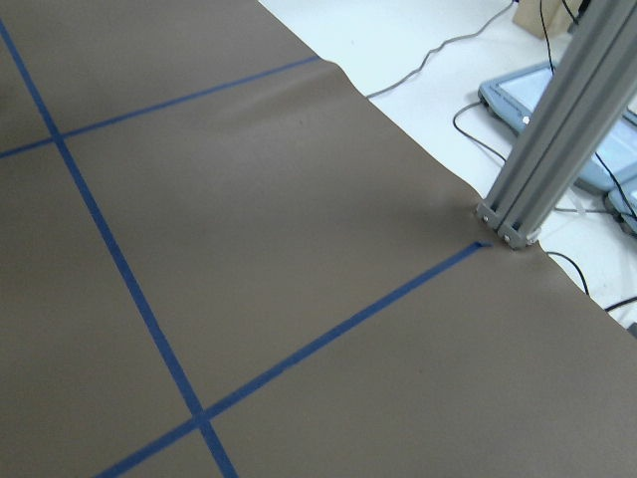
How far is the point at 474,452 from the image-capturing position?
38.7cm

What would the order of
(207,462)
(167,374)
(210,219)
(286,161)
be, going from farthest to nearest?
(286,161), (210,219), (167,374), (207,462)

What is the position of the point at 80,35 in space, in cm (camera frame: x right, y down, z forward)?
(-37.2, -31.4, 71.2)

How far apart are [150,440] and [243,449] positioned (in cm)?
7.5

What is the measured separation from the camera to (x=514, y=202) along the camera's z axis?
0.494 metres

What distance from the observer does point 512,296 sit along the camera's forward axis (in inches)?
19.14

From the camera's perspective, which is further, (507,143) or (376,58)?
(376,58)

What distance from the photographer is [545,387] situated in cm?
42.8

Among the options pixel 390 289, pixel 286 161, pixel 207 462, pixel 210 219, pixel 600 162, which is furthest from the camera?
pixel 600 162

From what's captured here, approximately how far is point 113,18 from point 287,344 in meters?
0.635

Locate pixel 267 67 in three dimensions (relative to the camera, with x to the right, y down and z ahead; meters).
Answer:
(-0.080, -0.260, 0.703)

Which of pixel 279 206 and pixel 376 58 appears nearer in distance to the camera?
pixel 279 206

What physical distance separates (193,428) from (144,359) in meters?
0.077

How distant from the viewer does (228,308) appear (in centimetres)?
44.9

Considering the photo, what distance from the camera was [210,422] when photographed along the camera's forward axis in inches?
15.07

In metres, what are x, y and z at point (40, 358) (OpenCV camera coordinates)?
(-0.244, 0.106, 0.402)

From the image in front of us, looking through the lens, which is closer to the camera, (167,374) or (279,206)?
(167,374)

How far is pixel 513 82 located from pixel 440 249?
522mm

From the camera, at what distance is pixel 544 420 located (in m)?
0.409

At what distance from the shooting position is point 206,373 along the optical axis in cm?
40.7

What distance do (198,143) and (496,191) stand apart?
0.365 m

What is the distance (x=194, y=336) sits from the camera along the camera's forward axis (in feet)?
1.403

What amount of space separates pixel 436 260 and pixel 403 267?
0.040m
